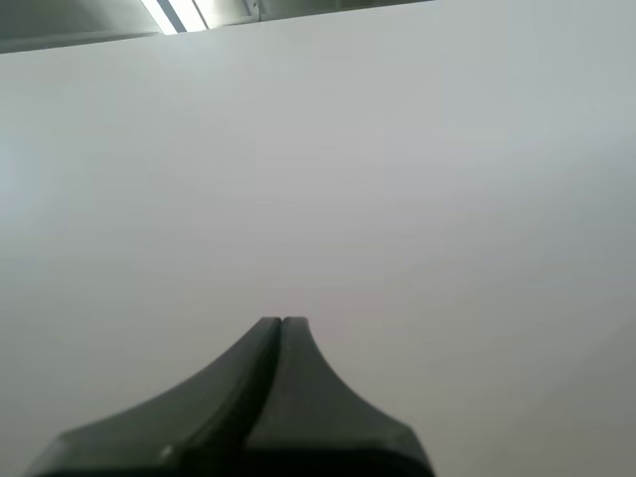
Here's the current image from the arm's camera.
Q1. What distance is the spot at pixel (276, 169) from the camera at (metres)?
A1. 0.510 m

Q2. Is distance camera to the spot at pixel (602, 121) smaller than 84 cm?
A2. yes

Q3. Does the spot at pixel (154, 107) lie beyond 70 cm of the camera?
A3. no

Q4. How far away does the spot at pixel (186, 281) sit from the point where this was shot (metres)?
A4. 0.513 m

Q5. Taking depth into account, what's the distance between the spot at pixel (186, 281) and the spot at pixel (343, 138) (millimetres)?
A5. 280 mm

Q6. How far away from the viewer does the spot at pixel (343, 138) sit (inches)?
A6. 19.9 in

